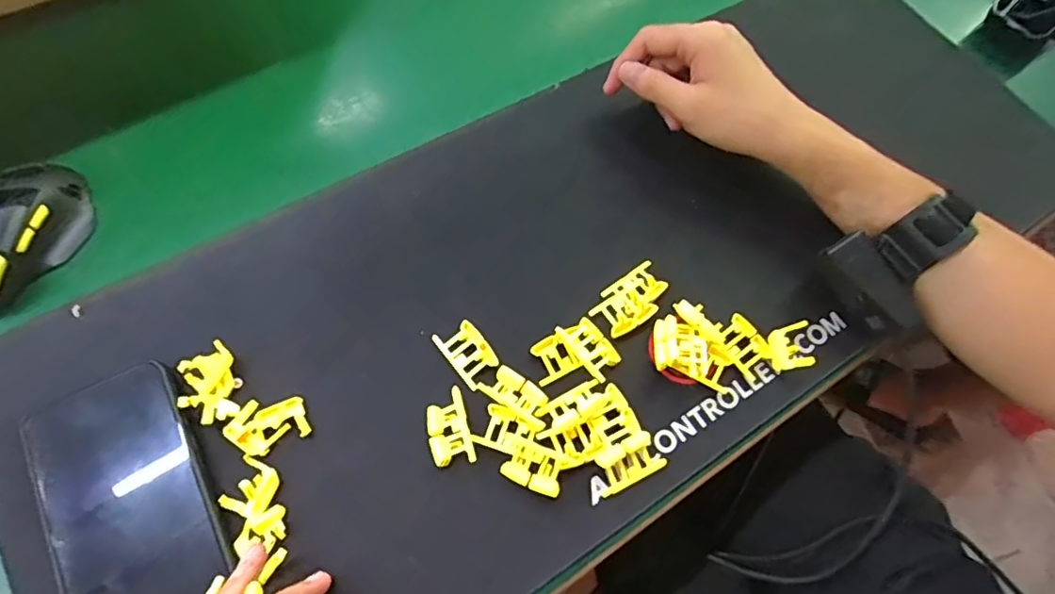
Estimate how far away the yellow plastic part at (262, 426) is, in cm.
34.1
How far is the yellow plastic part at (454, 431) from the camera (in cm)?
34.1
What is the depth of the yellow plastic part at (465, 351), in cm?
36.6
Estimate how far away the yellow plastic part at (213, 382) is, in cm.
34.2
